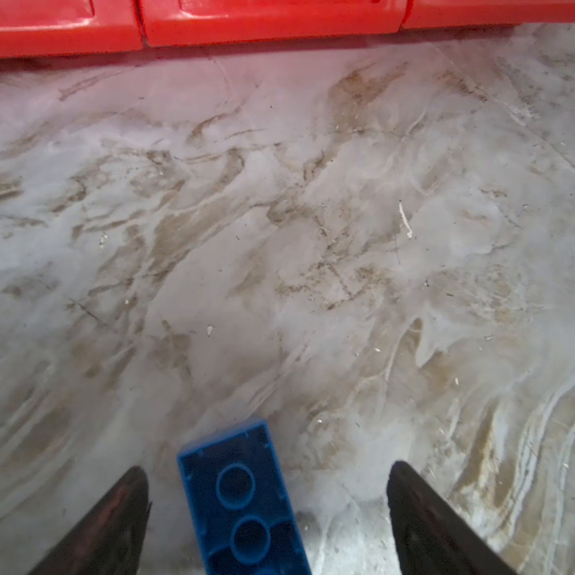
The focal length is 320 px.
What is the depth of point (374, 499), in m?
0.134
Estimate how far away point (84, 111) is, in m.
0.152
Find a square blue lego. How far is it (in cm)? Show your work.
Location: (248, 537)
Opposite edges: (193, 523), (287, 495)
Apparent span = √((287 - 193)² + (523 - 495)²) = 98 px
True span ≈ 3.2 cm
Distance from the camera = focal length · true span / apparent span = 320 · 3.2 / 98 = 10.4 cm
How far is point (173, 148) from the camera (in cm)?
15.4
